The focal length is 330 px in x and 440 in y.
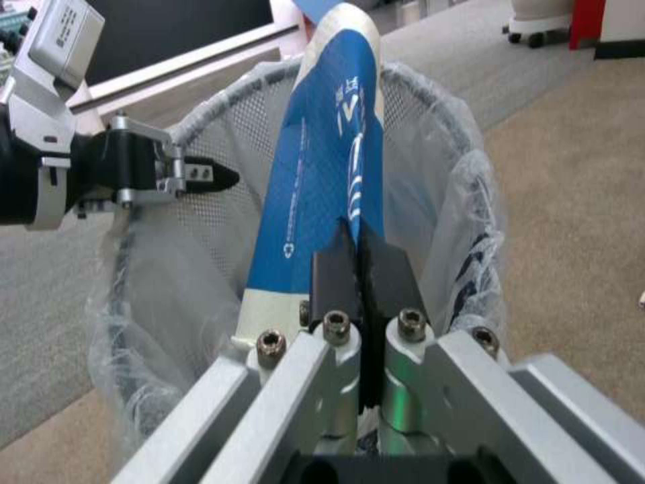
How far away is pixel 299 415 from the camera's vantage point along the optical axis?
67 millimetres

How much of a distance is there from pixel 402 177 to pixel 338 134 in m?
0.124

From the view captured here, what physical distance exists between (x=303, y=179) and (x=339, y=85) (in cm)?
3.7

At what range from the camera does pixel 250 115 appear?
0.895 feet

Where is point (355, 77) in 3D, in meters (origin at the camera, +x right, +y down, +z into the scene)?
(0.013, -0.055, 0.143)

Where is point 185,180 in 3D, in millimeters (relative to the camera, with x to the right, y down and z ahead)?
(-100, -34, 232)

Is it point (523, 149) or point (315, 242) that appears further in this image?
point (523, 149)

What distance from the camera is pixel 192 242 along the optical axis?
0.254 meters

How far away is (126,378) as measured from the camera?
6.61 inches

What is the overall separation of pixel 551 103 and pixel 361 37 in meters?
1.329

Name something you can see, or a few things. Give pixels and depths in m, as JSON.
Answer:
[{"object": "crushed blue-white cup", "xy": [323, 167], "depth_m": 0.154}]

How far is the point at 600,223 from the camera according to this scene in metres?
0.663

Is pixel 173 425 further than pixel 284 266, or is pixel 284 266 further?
pixel 284 266

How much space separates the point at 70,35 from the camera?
0.179m

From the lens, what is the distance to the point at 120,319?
0.602 feet

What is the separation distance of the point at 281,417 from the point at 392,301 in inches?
1.88

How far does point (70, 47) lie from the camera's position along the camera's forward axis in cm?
17.9
